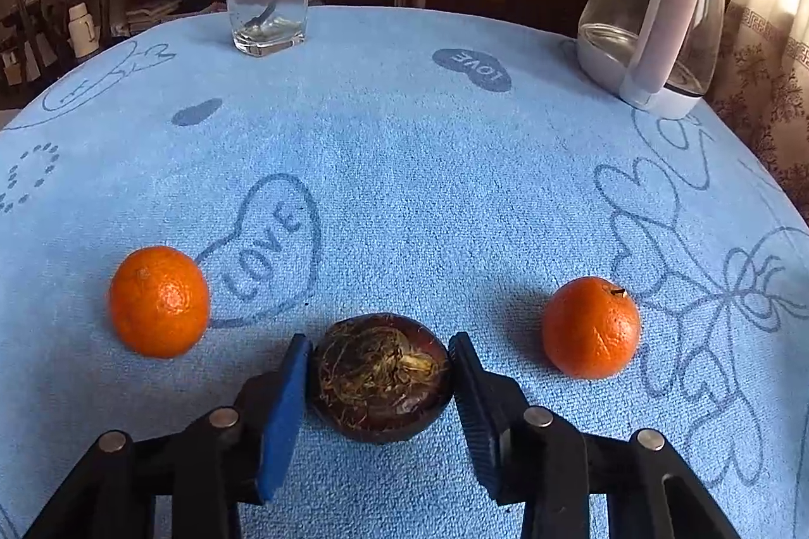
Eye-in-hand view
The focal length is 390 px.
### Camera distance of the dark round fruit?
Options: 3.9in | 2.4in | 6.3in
3.9in

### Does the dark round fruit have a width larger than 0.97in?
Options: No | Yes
Yes

